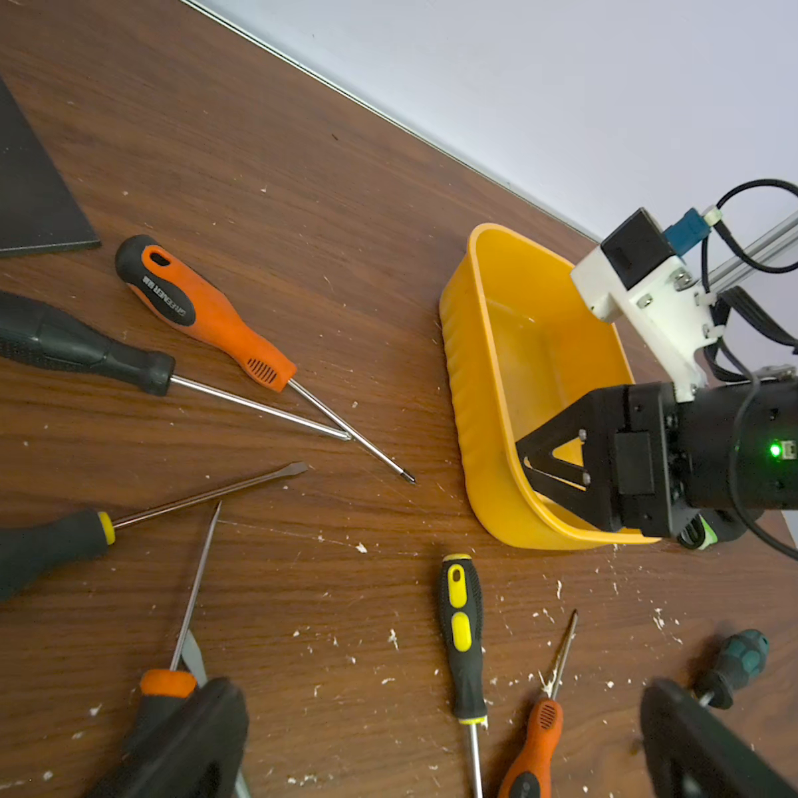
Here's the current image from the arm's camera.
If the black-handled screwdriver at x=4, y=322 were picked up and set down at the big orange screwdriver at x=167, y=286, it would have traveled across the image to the right.
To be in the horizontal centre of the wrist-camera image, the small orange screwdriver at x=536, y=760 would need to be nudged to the left.
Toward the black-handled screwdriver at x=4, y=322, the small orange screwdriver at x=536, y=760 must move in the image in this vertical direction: up.
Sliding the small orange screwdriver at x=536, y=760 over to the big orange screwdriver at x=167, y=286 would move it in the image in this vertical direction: up.
